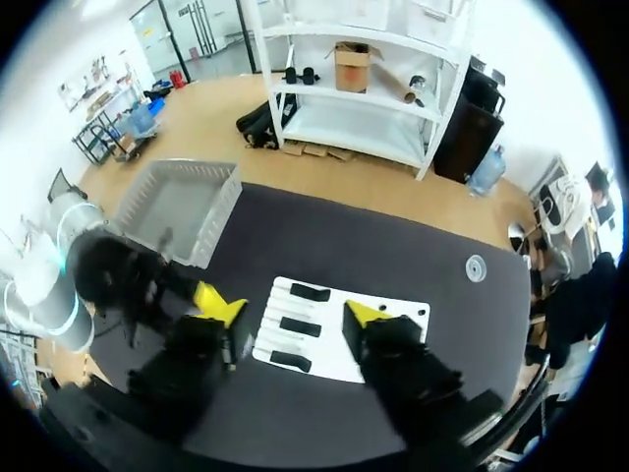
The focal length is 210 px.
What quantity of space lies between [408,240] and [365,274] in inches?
4.77

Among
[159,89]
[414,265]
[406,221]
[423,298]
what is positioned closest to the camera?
[423,298]

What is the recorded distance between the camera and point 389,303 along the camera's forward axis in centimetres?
33.0

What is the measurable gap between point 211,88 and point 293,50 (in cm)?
210.4

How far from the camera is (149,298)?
6.15 inches

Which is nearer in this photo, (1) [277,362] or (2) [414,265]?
(1) [277,362]

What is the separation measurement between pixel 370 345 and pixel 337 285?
0.297 m

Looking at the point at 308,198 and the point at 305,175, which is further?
the point at 305,175

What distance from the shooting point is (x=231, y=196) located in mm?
434

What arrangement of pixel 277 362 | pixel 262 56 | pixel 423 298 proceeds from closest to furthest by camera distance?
pixel 277 362 < pixel 423 298 < pixel 262 56

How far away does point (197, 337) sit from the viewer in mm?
68

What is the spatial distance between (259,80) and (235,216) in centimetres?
292.2

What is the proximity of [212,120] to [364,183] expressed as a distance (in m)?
1.796

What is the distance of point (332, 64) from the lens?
3.888ft

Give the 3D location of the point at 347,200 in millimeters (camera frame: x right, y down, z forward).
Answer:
(290, -189, 1316)

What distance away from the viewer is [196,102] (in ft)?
7.529

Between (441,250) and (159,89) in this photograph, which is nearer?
(441,250)

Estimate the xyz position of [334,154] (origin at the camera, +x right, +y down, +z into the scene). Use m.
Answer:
(0.240, -0.557, 1.474)

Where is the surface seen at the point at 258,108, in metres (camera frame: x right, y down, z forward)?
(-0.418, -1.163, 1.732)

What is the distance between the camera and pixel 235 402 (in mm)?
265

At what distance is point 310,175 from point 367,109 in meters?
0.837

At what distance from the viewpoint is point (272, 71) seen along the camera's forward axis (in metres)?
2.392

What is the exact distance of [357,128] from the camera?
1.445 m
